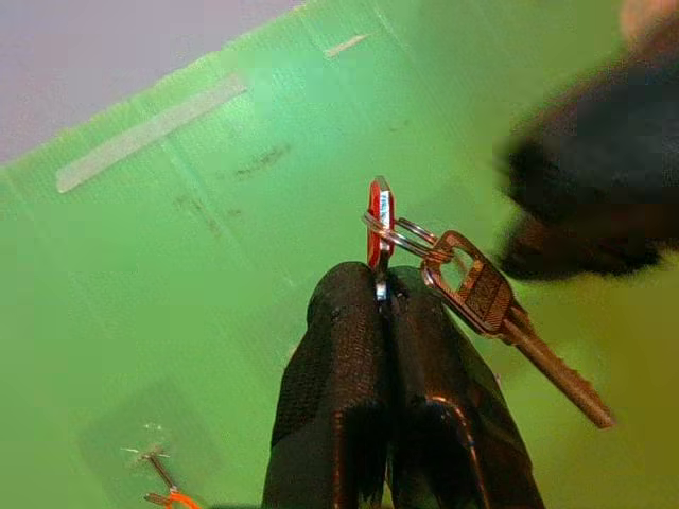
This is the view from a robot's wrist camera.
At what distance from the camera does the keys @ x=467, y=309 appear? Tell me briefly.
Depth: 9.2 cm.

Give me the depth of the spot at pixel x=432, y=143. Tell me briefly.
Around 20.9 cm.

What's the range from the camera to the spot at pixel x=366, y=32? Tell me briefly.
21.0 cm from the camera.

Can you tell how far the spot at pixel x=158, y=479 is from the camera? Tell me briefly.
About 19.0 cm from the camera.

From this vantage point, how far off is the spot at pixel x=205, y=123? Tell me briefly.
About 20.0 cm.

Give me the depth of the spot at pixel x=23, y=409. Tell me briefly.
Roughly 18.6 cm from the viewpoint.

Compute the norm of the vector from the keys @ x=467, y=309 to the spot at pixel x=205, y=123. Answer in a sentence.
I'd say 15.9 cm.

